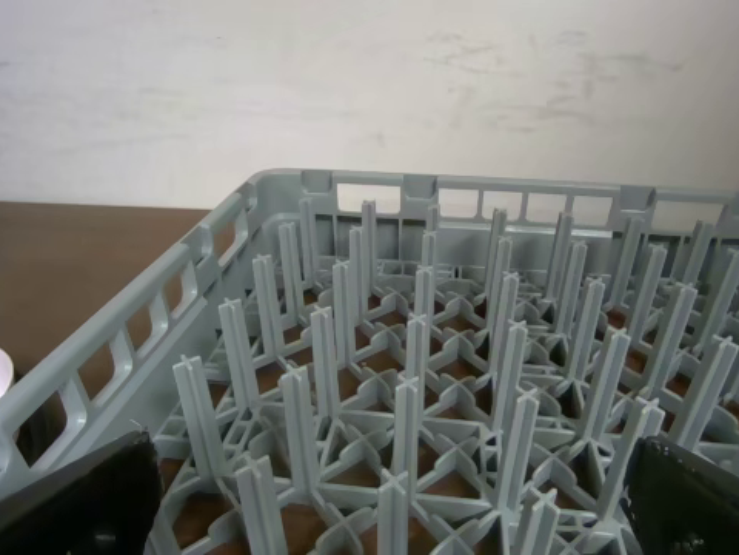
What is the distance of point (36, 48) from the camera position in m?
0.587

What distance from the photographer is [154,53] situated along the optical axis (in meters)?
0.571

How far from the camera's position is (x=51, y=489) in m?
0.070

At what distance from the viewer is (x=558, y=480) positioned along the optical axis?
0.886 ft

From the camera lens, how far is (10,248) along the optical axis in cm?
56.6

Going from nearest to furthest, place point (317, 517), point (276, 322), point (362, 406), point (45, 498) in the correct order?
point (45, 498)
point (317, 517)
point (362, 406)
point (276, 322)

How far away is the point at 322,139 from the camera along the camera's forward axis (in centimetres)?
59.6

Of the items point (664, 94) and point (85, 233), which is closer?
point (664, 94)

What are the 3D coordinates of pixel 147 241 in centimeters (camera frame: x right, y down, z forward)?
(-25.3, -4.1, 58.1)

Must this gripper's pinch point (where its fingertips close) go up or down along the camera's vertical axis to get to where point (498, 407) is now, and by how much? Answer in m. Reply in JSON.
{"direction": "down", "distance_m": 0.042}

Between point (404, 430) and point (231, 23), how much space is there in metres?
0.493

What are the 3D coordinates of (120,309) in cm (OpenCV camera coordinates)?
(-13.2, 1.7, 27.1)

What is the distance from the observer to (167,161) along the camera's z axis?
633mm

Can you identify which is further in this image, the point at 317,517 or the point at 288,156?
the point at 288,156

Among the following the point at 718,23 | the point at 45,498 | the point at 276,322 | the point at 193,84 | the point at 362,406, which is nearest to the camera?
the point at 45,498

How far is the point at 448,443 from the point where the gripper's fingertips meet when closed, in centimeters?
20.0

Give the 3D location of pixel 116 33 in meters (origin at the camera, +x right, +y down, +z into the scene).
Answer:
(-0.281, -0.272, 0.567)

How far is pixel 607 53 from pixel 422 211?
0.883ft

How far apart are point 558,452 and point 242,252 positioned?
0.287m

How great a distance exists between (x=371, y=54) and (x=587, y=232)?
0.971 feet

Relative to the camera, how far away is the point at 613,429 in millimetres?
308

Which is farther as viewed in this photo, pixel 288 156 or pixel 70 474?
pixel 288 156

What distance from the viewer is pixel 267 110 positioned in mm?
587

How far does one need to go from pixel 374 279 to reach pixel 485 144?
233 millimetres

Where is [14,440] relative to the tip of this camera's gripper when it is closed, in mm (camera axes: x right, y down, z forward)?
(-152, 33, 119)

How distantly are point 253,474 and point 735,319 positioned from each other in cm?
38.9

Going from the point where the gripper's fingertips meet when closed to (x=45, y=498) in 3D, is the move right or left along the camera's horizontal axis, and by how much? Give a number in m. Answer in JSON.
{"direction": "left", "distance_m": 0.047}
